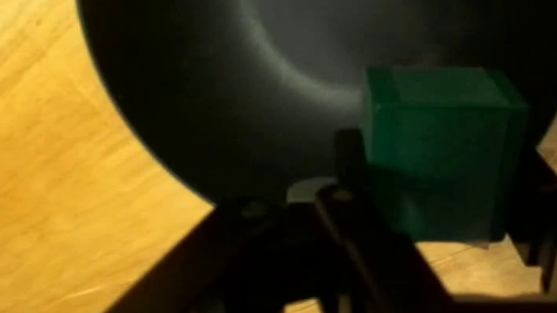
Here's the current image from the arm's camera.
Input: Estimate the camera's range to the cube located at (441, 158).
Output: approximately 5.3 in
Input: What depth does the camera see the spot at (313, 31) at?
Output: approximately 10.1 in
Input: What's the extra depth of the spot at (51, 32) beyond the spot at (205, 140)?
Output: approximately 1.9 in
